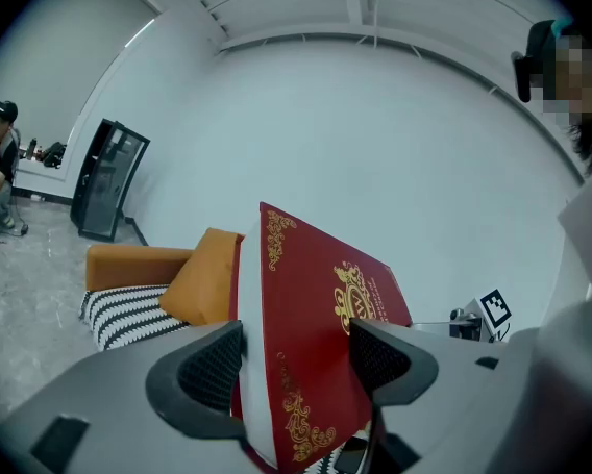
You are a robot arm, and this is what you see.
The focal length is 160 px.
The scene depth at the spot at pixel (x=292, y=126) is 87.4cm.
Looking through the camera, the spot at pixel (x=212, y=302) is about 52.6cm away.
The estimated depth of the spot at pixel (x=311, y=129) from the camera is 83.5cm.
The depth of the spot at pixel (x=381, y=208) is 68.4cm.
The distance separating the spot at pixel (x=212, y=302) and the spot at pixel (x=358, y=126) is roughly 111.7cm.
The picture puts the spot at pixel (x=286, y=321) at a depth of 7.3cm.
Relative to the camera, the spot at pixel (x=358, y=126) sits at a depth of 75.5cm.
